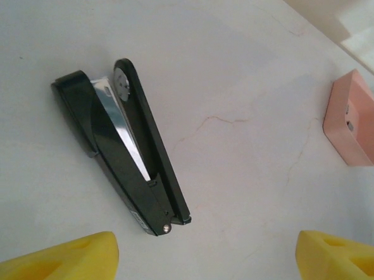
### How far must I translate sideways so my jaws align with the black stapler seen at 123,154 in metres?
Left 0.064 m

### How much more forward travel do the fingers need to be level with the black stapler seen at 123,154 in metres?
Roughly 0.104 m

